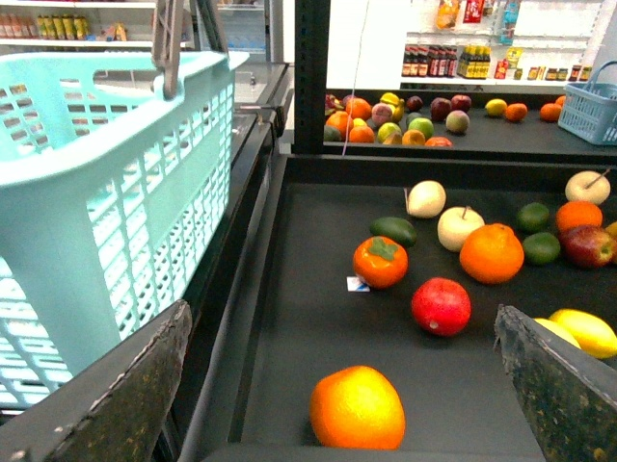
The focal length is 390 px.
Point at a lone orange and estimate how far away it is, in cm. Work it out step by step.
Position in the image: (357, 406)
Endpoints: (309, 405), (403, 409)
Size in pixels = sqrt((403 - 309)^2 + (409 - 405)^2) = 94 px
True size: about 9.5 cm
Distance = focal length * true size / size in pixels = 390 * 9.5 / 94 = 39.4 cm
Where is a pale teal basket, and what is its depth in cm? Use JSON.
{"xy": [107, 172], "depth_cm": 19.5}
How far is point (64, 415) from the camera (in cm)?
6.1
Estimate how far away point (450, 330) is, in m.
0.52
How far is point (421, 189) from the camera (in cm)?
82.5
